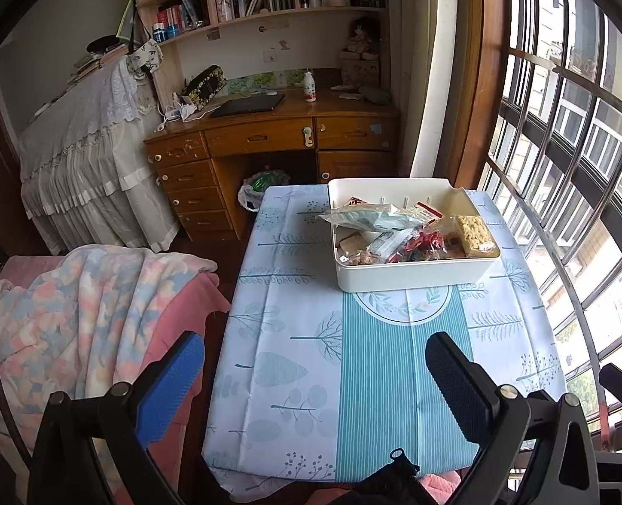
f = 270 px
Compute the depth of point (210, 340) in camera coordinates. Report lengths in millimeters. 822 millimeters
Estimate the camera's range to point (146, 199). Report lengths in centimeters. 124.4 centimeters
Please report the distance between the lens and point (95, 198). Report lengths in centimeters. 115.0 centimeters
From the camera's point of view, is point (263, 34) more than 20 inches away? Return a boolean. True
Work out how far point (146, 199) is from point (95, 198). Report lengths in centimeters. 36.8 centimeters
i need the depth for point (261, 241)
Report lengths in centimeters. 58.4 centimeters
